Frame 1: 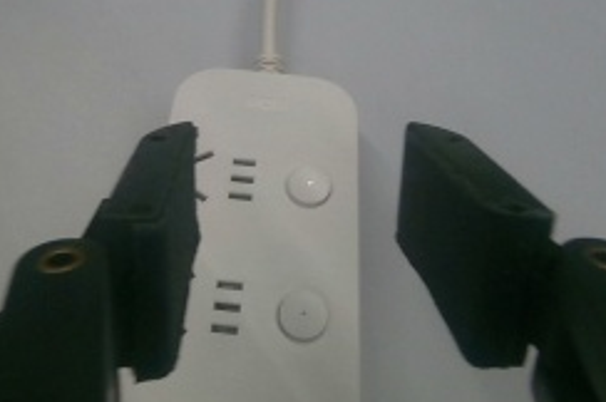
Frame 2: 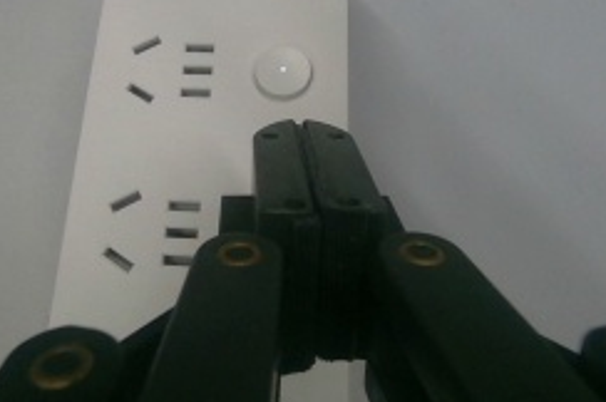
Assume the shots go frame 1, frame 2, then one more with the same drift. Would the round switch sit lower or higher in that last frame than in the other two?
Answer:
higher
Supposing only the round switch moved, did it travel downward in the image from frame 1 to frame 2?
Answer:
no
